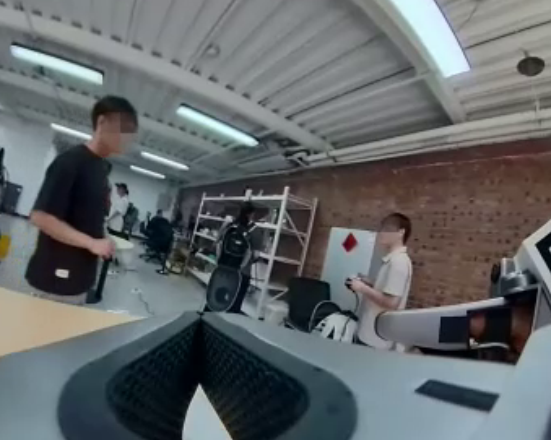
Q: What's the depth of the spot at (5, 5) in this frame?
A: About 0.90 m.
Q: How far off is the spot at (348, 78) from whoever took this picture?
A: About 2.31 m.
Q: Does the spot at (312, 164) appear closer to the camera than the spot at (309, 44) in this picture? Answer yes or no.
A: No.
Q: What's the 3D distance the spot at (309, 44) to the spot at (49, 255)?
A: About 2.42 m.
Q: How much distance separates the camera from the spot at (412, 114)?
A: About 2.67 m.
